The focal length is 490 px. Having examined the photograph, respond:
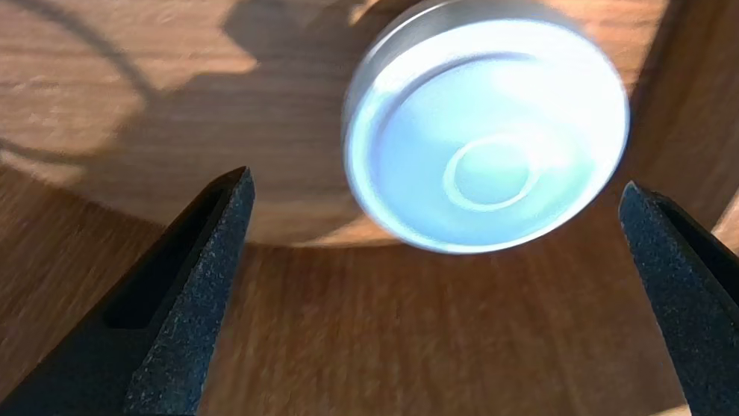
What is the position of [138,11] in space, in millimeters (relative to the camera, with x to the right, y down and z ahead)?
(-76, -65, 164)

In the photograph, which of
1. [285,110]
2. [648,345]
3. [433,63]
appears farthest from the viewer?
[285,110]

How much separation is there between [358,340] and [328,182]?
0.218 feet

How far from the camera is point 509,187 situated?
133mm

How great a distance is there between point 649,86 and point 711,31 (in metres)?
0.033

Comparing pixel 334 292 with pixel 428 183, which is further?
pixel 334 292

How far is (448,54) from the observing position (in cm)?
11.4

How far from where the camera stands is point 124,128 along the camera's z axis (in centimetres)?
19.3

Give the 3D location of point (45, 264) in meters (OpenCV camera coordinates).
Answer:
(-0.120, 0.021, 0.187)

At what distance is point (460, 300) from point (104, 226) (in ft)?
0.498

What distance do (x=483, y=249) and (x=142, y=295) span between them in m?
0.099

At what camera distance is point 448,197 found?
13.7 centimetres

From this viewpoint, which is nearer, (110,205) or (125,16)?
(125,16)

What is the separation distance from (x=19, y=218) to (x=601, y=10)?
226 millimetres

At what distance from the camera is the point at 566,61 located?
11.1 centimetres

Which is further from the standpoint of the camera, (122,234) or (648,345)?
(122,234)

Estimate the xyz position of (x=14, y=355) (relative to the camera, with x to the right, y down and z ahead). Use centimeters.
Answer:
(-11.4, 4.7, 16.2)

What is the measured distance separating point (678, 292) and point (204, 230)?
99mm

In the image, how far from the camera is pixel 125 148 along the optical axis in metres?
0.199

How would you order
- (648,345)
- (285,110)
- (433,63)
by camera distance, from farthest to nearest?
(285,110) → (648,345) → (433,63)

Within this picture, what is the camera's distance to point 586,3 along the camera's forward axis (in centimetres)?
15.8

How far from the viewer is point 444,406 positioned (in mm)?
168

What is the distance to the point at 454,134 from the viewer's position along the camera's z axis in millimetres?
124
